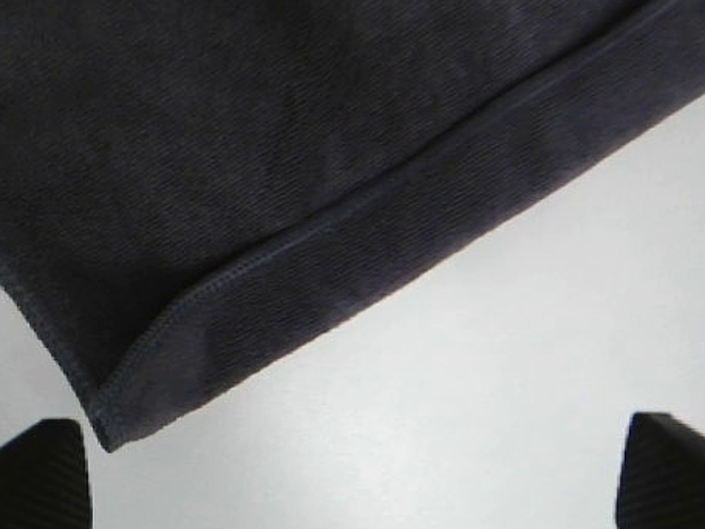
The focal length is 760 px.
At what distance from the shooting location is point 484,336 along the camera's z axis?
243 millimetres

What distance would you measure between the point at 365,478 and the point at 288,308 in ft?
0.215

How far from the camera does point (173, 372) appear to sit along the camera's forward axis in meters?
0.216

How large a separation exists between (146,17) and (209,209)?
52 mm

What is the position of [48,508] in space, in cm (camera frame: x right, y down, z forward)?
(-4.1, 3.3, 10.4)

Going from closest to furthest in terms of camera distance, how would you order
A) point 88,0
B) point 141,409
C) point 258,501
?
point 88,0 < point 141,409 < point 258,501

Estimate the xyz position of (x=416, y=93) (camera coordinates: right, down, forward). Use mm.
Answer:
(18, -48, 216)

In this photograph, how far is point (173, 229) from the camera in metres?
0.212

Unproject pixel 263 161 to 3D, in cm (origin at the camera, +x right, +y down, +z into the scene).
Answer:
(-2.5, -2.9, 21.2)

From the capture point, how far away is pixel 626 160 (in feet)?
0.776

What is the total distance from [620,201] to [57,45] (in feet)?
0.552

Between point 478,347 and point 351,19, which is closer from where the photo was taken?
point 351,19

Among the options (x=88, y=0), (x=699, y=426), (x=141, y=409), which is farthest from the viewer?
(x=699, y=426)

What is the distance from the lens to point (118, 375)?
0.677 ft

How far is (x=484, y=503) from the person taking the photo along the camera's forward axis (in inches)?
10.21

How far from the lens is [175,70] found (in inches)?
7.94

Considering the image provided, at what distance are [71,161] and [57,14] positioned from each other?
0.037 metres

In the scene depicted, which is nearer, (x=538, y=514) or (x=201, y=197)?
(x=201, y=197)

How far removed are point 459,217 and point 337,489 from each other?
3.78 inches

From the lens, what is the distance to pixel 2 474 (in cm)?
9.6

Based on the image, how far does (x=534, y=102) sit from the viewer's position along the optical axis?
222 millimetres

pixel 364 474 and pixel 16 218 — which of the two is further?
pixel 364 474

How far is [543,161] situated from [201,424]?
129 millimetres
